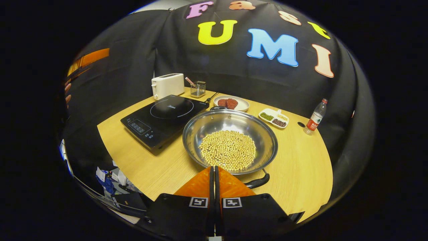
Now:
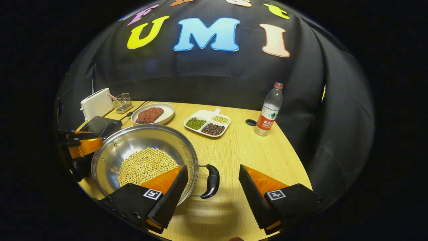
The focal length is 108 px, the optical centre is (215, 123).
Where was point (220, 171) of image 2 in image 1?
[286, 150]
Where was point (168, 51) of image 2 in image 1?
[240, 55]
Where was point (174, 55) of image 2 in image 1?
[246, 59]
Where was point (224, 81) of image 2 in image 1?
[285, 89]
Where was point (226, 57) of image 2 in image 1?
[288, 70]
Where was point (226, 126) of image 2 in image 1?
[287, 122]
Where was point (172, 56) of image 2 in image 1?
[244, 60]
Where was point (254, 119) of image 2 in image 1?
[303, 122]
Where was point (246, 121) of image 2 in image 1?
[298, 123]
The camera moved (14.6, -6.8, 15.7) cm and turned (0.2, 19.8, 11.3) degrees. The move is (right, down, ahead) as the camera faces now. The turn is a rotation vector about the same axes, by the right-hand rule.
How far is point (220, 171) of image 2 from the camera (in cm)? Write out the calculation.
Match in image 1: (286, 150)
Lens distortion: too large to triangulate
Depth by eye ~ 25.6 cm
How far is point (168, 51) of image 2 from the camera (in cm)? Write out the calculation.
Match in image 1: (240, 55)
Lens distortion: too large to triangulate
Depth by eye ~ 45.8 cm
